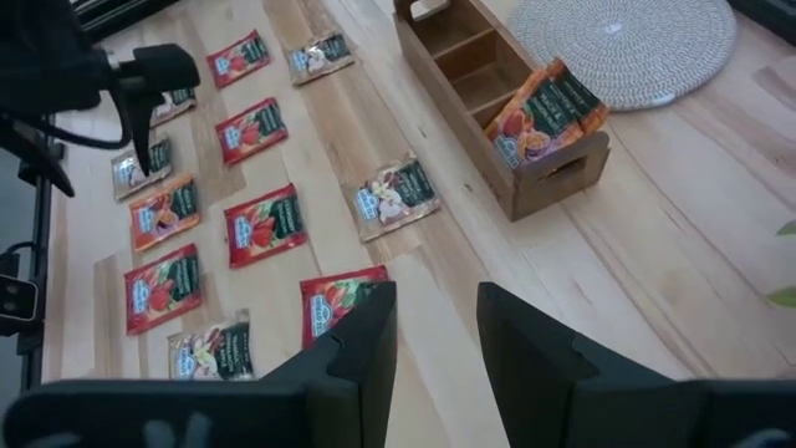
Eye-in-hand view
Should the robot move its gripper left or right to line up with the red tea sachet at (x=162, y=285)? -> Left
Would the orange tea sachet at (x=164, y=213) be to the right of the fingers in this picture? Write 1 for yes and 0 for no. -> 0
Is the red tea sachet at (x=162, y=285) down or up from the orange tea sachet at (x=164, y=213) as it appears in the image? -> Down
